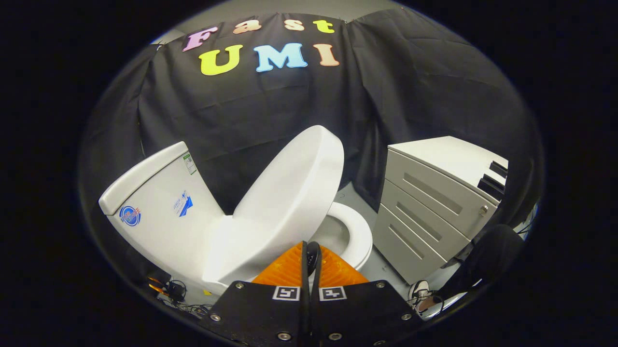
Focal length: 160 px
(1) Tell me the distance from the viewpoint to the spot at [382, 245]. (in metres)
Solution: 0.627 m.
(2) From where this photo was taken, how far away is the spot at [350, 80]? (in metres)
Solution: 0.972 m.
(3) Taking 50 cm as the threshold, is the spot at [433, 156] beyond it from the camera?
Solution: No.
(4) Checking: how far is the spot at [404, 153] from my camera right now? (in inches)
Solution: 15.5 in.
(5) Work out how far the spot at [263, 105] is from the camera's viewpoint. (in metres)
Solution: 0.903 m.
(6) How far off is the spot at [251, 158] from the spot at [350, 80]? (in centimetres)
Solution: 102.8 cm.
